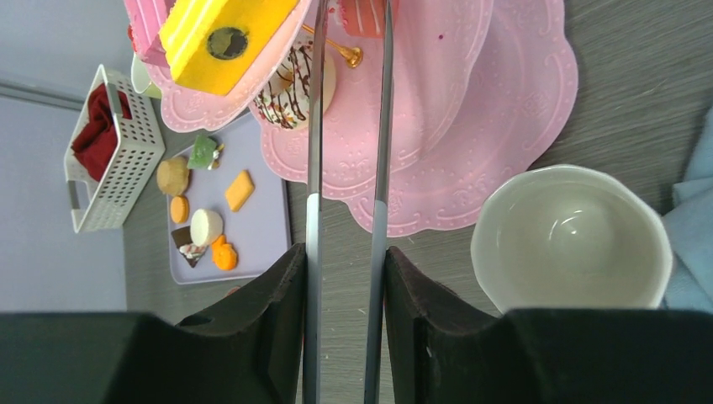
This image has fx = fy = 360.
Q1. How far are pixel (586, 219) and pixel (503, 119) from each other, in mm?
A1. Approx. 97 mm

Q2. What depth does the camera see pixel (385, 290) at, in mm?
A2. Approx. 133 mm

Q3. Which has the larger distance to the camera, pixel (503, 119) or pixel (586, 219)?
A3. Pixel (503, 119)

